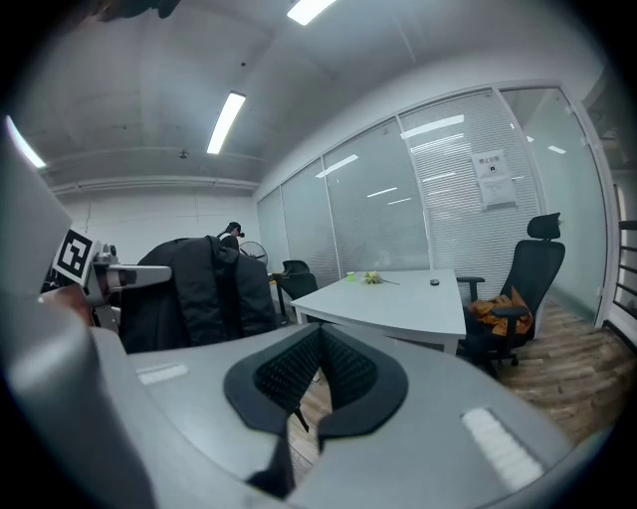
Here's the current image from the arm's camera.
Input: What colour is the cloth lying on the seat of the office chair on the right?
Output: Orange-brown
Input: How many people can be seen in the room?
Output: One person can be seen, in the background.
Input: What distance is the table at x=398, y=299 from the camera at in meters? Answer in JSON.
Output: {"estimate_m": 0.79}
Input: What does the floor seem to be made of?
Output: The floor looks like it is made of wood or wood-look planks.
